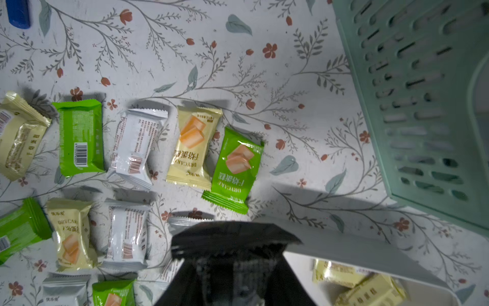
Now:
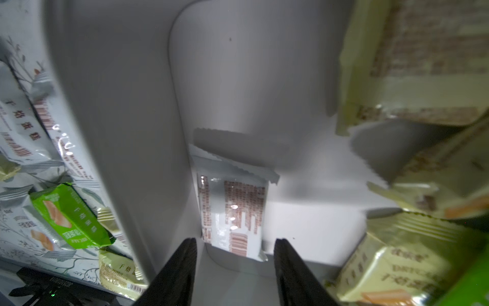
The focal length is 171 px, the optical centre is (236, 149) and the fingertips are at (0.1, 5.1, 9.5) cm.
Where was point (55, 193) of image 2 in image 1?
[127, 288]
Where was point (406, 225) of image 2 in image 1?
out of view
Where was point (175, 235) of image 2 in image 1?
out of view
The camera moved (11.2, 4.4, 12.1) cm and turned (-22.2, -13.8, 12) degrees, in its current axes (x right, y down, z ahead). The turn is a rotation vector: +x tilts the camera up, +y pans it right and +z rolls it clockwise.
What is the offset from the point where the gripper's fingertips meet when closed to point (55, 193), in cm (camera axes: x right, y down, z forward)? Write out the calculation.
Match in image 1: (127, 288)
Lens distortion: small
Without the rotation = (127, 288) rotated by (22.2, 13.8, -12) degrees = (209, 204)
Shift in x = 209 − 55 = 154 px
Pixels from centre = 209 − 236 = -27 px
Depth = (focal length × move right − pixels from centre × move ahead) ÷ shift = (171 × 11.2 − (-27) × 12.1) ÷ 154 = (1915.2 − (-326.7)) ÷ 154 = 2241.9 ÷ 154 = 14.6 cm
Right of the camera ≈ -15.5 cm
Down from the camera ≈ 3.5 cm
From the fingertips = (right, down, depth) − fingertips = (-15.5, 3.5, 14.6) − (0.1, 5.1, 9.5) = (-15.6, -1.6, 5.1) cm
Between the fingers? no
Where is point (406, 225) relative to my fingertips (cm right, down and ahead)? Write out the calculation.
Match in image 1: out of view, so can't triangulate
Depth ≈ 8.9 cm
Right of the camera ≈ 8.9 cm
Down from the camera ≈ 3.7 cm
From the fingertips = (right, down, depth) − fingertips = (8.9, 3.7, 8.9) − (0.1, 5.1, 9.5) = (8.8, -1.4, -0.6) cm
Between the fingers? no
